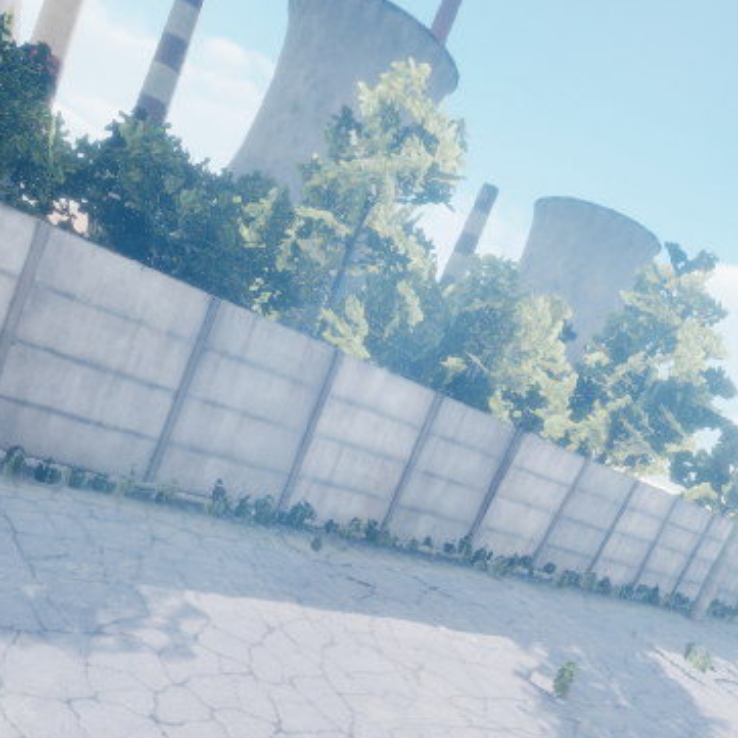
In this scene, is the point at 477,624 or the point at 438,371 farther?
the point at 438,371

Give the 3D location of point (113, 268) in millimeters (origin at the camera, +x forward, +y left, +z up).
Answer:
(11210, 4172, 1552)

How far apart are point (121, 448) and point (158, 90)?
83302 mm

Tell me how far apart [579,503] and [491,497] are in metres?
3.64

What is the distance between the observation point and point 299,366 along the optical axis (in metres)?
13.5

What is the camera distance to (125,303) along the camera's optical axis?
11407 mm

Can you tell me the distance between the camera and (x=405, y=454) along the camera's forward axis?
1534 centimetres

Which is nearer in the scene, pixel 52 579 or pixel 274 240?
pixel 52 579

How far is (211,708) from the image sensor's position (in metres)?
6.09

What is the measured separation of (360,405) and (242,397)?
108 inches

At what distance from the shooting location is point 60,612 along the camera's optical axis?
22.2 feet

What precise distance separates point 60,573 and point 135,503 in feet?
11.2

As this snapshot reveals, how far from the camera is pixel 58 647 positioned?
6.14 m

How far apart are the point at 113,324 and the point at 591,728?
10087 mm

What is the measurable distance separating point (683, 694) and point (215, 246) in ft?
45.5

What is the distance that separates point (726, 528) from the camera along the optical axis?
959 inches

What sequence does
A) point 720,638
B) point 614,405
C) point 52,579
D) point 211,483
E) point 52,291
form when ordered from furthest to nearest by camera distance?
1. point 614,405
2. point 720,638
3. point 211,483
4. point 52,291
5. point 52,579

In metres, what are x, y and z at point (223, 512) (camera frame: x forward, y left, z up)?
(12.36, 2.78, -2.80)

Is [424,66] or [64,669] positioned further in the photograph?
[424,66]

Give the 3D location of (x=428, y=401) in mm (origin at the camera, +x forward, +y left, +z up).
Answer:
(15393, -1410, -846)

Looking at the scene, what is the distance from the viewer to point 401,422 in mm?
15092

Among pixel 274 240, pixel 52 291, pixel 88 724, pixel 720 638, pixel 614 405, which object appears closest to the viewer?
pixel 88 724

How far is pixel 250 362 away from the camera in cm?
1293
